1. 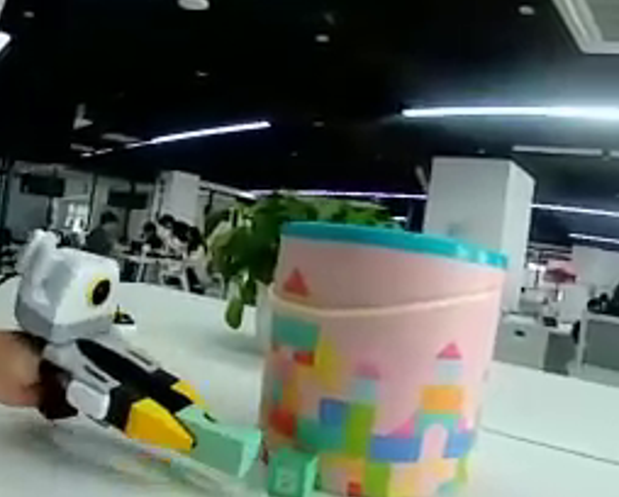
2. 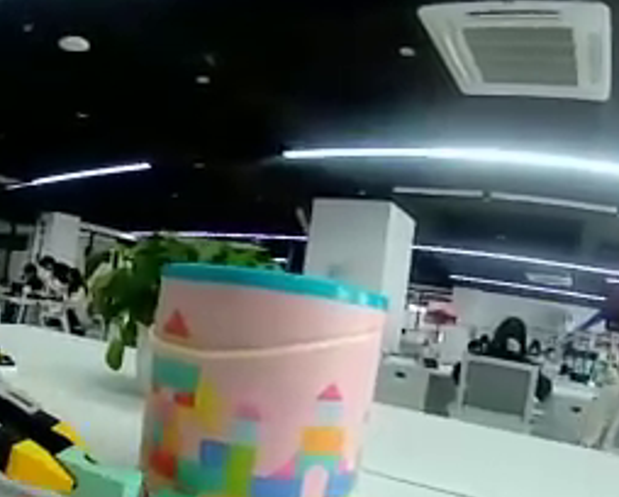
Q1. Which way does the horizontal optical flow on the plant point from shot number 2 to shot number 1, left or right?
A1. right

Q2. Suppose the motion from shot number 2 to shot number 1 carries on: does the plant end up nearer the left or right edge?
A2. right

